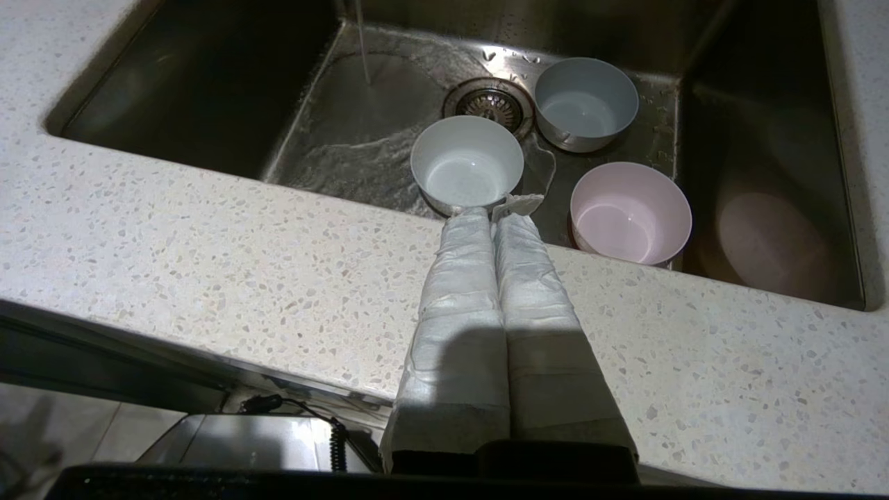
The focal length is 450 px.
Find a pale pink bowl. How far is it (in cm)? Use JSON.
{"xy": [630, 213], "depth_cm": 52.7}
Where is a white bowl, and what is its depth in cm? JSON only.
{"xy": [467, 164], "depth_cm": 53.3}
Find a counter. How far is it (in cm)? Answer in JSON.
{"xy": [209, 237], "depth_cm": 23.6}
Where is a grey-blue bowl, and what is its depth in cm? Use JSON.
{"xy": [585, 102], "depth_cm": 57.6}
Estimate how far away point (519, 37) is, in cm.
59.8
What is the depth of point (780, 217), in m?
0.336
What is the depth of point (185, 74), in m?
0.394
